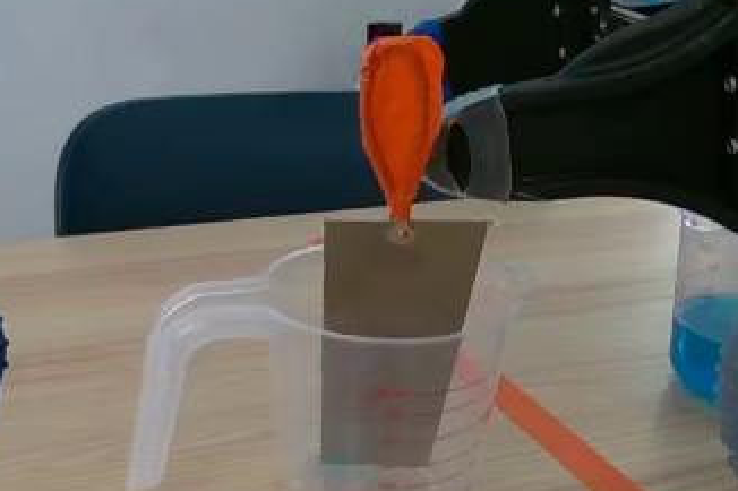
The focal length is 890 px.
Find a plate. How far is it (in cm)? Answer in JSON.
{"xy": [401, 324], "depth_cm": 29.2}
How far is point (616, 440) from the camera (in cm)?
39.2
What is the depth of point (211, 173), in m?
0.771
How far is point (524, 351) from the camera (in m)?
0.479
